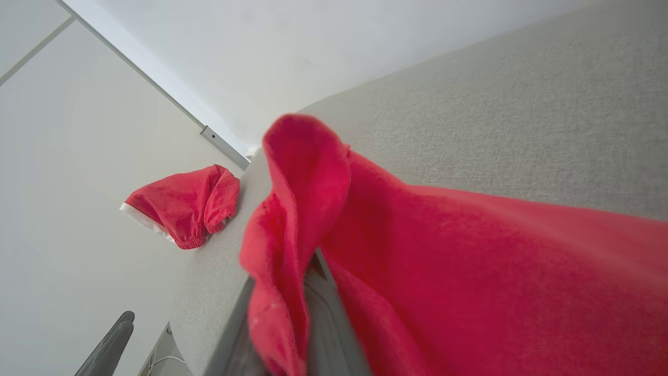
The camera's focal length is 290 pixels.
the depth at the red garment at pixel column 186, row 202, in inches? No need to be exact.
around 19 inches
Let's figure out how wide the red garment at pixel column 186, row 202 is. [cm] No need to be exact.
around 15 centimeters
